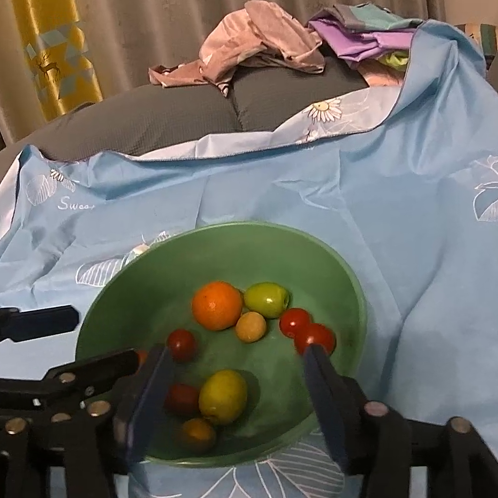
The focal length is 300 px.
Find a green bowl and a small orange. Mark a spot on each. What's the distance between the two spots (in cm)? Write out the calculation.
Green bowl: at (145, 300), depth ≈ 27.1 cm
Small orange: at (216, 305), depth ≈ 25.6 cm
Difference across the image ≈ 6.8 cm
Depth difference = 27.1 − 25.6 = 1.5 cm
Total distance = √(difference across the image² + depth difference²) = √(6.8² + 1.5²) = 7.0 cm
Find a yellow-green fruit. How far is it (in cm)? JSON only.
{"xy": [224, 393], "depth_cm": 19.4}
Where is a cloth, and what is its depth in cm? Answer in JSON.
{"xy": [259, 34], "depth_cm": 43.2}
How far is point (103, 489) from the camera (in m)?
0.047
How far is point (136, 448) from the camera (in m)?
0.069
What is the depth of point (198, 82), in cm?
51.6
